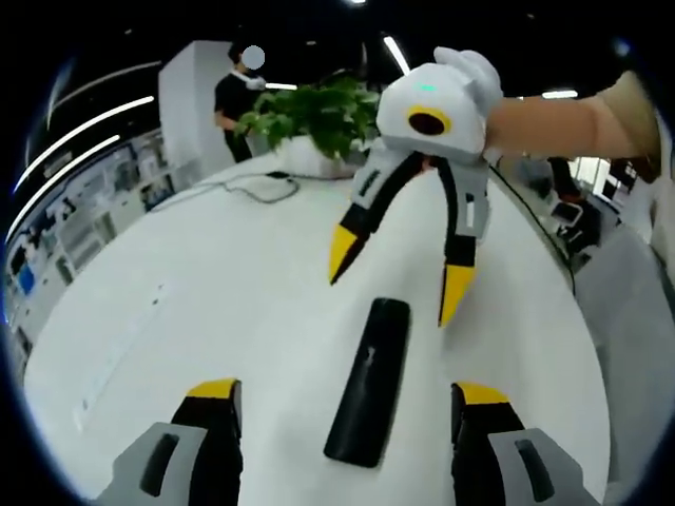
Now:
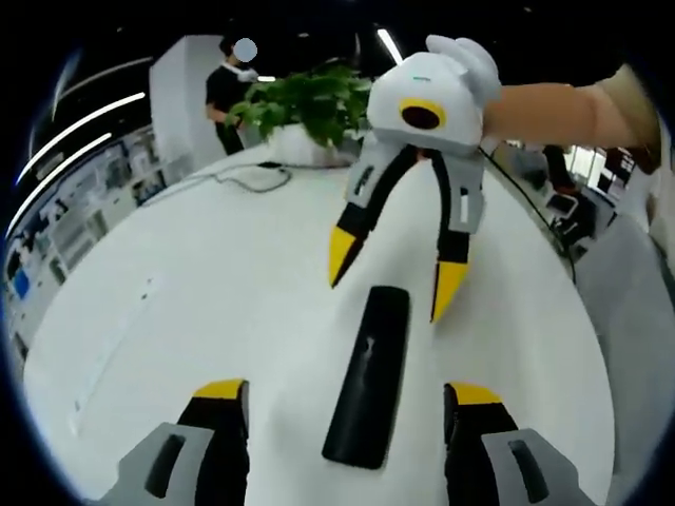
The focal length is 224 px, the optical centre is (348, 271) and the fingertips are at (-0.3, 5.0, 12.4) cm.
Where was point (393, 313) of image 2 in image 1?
[395, 324]
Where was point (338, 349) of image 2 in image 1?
[340, 357]
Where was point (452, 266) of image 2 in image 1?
[460, 269]
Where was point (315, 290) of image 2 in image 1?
[320, 298]
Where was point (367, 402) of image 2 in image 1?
[367, 405]
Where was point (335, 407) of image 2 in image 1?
[337, 411]
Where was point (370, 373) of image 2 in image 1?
[370, 379]
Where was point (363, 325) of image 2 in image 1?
[365, 335]
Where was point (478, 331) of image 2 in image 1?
[482, 340]
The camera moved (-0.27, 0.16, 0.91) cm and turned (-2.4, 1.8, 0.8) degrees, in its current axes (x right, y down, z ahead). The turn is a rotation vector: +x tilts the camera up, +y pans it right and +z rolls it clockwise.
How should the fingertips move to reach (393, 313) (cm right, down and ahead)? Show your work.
Same point in image 1: (395, 324)
Lens distortion: small
Corrected for the turn = (395, 324) rotated by (2.4, -1.8, -0.8) degrees = (388, 313)
Parallax in x = 388 - 393 = -5 px, too small to triangulate
Depth ~ 18.5 cm
Right of the camera ~ 3.8 cm
Down from the camera ~ 3.6 cm
Offset = (right, down, depth) - fingertips = (3.8, 3.6, 18.5) - (-0.3, 5.0, 12.4) = (4.1, -1.4, 6.1) cm
Is that point where the fingertips would close? no
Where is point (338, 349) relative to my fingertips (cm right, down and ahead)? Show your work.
Same point in image 1: (340, 357)
Lens distortion: small
Corrected for the turn = (340, 357) rotated by (2.4, -1.8, -0.8) degrees = (334, 347)
Parallax in x = 334 - 338 = -4 px, too small to triangulate
Depth ~ 17.5 cm
Right of the camera ~ -0.9 cm
Down from the camera ~ 6.4 cm
Offset = (right, down, depth) - fingertips = (-0.9, 6.4, 17.5) - (-0.3, 5.0, 12.4) = (-0.6, 1.4, 5.1) cm
Is that point where the fingertips would close? no
